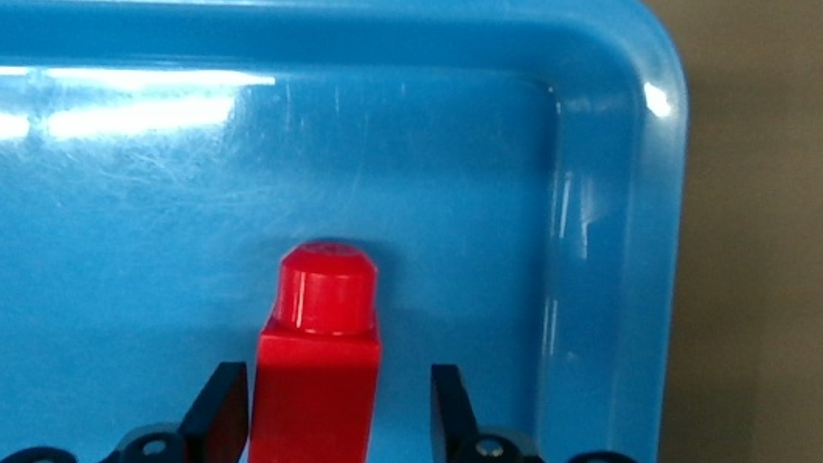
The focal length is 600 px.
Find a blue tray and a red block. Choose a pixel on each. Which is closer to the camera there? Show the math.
Blue tray: at (112, 134), depth: about 16.9 cm
Red block: at (319, 341), depth: about 14.7 cm
Depths: 14.7 < 16.9
Closer: red block
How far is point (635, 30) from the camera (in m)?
0.144
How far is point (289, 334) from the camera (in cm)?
14.7
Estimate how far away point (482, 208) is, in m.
0.177
